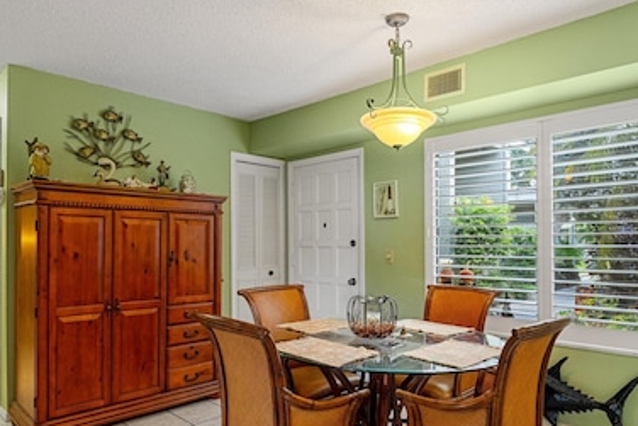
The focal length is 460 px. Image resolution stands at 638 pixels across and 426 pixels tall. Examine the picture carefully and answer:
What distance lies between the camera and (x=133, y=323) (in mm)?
3231

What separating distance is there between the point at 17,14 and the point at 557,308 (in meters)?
3.74

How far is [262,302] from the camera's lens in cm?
301

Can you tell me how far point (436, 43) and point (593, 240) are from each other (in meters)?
1.60

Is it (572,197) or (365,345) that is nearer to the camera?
(365,345)

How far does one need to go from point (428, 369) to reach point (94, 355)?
92.0 inches

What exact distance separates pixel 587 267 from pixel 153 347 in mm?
3042

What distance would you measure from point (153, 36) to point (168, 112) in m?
1.32

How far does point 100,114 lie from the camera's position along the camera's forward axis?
12.1 ft

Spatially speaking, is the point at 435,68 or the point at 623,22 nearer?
the point at 623,22

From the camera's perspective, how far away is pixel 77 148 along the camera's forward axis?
11.6 feet

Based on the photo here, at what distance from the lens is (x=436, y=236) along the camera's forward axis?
3.80 m

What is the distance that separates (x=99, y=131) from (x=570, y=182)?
346cm

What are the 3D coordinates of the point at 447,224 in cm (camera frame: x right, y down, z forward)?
(102, 11, 375)

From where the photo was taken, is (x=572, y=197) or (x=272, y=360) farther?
(x=572, y=197)

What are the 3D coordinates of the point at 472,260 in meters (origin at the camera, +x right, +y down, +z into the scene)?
(1.18, 0.38, 3.57)

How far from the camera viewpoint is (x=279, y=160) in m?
5.05

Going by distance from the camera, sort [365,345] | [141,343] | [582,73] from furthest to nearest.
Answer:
[141,343] → [582,73] → [365,345]

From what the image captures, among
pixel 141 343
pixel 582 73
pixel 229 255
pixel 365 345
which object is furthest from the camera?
pixel 229 255

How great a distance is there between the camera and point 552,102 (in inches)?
127

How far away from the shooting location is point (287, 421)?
1.69 m

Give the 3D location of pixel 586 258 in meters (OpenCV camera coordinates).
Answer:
(1.72, 0.31, 3.01)

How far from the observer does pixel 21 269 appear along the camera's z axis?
309cm
